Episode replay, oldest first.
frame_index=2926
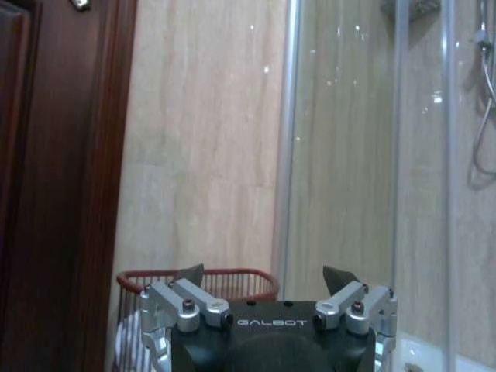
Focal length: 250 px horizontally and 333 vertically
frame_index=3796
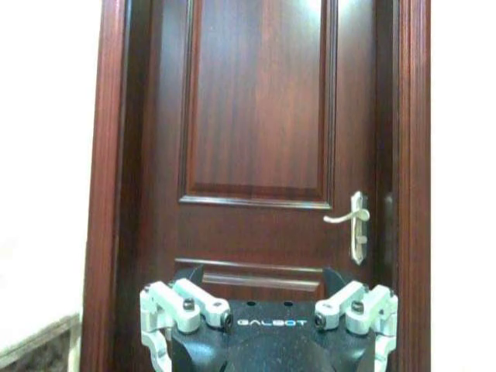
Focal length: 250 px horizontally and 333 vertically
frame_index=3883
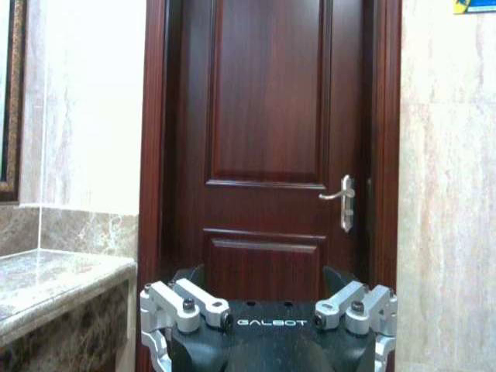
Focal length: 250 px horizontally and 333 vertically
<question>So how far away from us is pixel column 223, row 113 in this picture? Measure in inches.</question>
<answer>37.4 inches</answer>
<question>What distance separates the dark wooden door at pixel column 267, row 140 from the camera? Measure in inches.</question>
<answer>36.7 inches</answer>
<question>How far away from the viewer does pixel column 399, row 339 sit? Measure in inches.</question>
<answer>30.1 inches</answer>
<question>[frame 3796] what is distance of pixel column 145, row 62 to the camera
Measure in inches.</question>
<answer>29.5 inches</answer>
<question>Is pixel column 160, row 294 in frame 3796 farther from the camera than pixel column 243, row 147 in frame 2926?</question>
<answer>no</answer>
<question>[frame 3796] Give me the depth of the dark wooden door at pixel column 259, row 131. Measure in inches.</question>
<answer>29.1 inches</answer>
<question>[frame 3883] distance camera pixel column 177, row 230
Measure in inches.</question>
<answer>37.4 inches</answer>
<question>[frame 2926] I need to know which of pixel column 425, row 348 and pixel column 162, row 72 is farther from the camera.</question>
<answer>pixel column 162, row 72</answer>
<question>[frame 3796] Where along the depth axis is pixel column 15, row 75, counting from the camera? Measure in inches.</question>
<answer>27.7 inches</answer>
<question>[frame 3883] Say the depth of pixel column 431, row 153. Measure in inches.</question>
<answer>30.7 inches</answer>
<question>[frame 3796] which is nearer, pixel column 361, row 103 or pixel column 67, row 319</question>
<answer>pixel column 67, row 319</answer>
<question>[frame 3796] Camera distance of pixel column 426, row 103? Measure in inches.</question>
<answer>23.4 inches</answer>
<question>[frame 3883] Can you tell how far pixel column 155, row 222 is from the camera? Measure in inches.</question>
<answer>33.2 inches</answer>
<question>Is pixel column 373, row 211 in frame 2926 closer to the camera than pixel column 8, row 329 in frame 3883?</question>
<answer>no</answer>
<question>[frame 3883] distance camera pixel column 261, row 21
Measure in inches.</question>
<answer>37.4 inches</answer>
